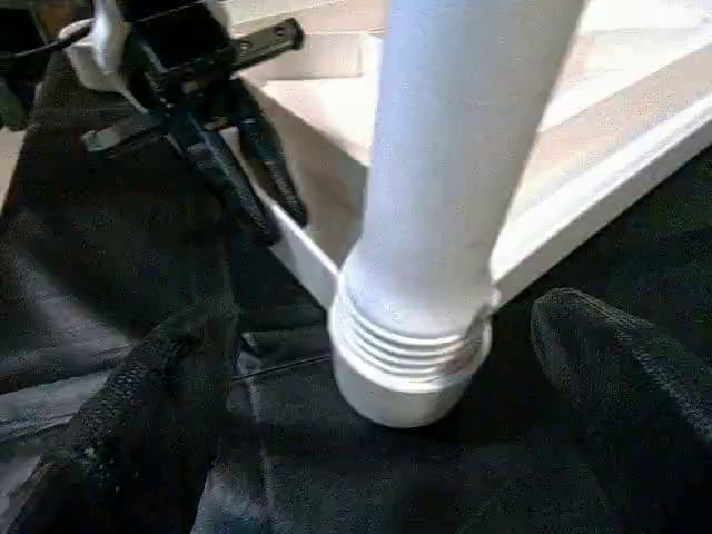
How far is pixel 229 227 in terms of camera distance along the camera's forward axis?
25.1cm

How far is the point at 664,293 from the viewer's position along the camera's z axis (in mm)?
225

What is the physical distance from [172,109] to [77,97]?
18.0cm

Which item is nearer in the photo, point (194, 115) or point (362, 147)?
point (194, 115)

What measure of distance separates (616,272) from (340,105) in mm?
214

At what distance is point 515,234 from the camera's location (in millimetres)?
244

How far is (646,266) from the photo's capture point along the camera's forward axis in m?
0.23

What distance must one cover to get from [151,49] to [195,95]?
1.08 inches

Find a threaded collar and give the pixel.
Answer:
[406,356]

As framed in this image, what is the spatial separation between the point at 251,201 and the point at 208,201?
3.02 inches

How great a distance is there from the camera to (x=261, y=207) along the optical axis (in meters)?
0.20

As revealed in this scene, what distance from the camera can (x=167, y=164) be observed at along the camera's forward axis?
282 millimetres

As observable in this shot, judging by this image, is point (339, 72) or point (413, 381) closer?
point (413, 381)

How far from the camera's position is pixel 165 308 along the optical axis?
0.21m

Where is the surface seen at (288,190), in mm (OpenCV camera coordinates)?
(-33, -38, 212)

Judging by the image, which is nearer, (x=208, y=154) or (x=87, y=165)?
(x=208, y=154)

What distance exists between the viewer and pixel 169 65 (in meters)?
0.18

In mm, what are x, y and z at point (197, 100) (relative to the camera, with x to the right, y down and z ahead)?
(-75, -80, 206)
